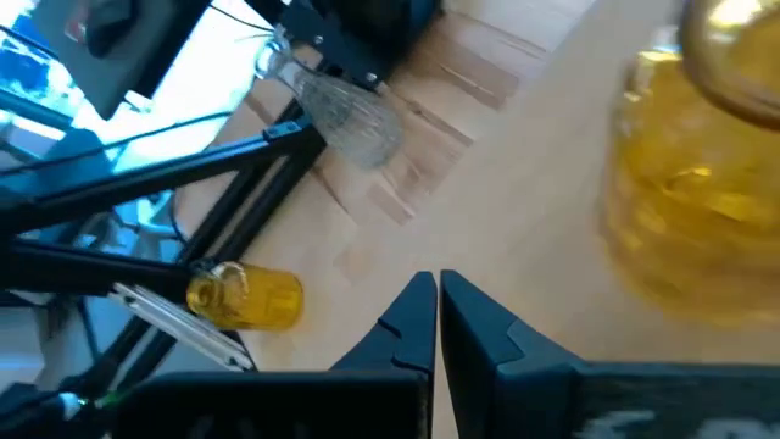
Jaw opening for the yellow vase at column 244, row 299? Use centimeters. 5.9 cm
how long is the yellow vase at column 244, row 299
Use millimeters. 106 mm
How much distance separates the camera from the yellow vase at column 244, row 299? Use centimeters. 35.4 cm
